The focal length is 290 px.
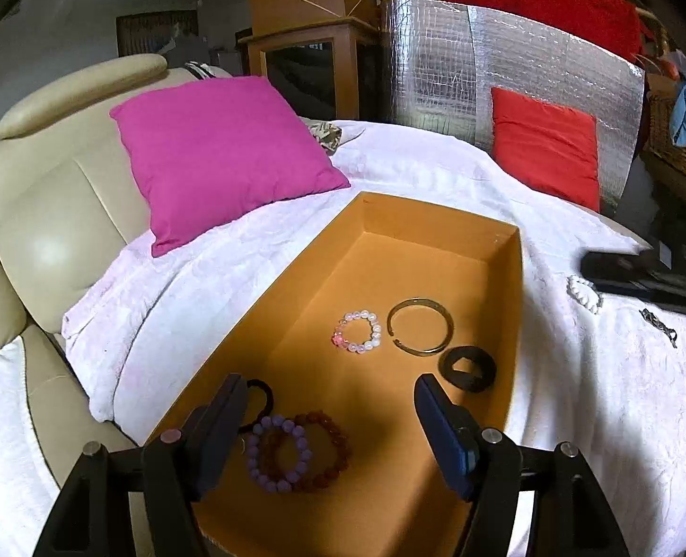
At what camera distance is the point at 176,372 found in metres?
0.251

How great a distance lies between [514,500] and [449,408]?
43mm

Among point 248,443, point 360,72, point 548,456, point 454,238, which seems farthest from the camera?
point 360,72

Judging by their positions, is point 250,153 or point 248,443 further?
point 250,153

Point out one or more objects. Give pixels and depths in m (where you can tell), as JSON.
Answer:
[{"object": "magenta cushion", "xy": [219, 152], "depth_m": 0.433}, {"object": "purple bead bracelet", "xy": [277, 456]}, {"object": "open brass bangle", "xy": [419, 326]}, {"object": "cream leather headboard", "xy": [45, 214]}, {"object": "dark red bead bracelet", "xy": [323, 451]}, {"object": "white bead bracelet", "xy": [584, 291]}]

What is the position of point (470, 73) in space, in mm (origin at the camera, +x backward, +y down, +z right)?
(-779, -746, 463)

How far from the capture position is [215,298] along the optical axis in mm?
321

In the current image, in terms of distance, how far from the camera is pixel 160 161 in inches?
15.33

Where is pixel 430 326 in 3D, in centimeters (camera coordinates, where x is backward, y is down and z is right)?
(-26.1, 4.4, 8.3)

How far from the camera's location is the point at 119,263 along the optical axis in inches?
15.18

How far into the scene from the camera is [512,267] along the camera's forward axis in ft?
0.898

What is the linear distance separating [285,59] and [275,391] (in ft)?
3.552

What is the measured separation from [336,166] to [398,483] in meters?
0.646

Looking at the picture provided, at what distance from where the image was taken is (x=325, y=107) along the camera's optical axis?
0.899 meters

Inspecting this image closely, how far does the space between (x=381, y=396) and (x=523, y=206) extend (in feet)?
1.657

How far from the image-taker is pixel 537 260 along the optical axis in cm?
34.1

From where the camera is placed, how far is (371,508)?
151 mm

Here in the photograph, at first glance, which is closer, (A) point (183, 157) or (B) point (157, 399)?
(B) point (157, 399)
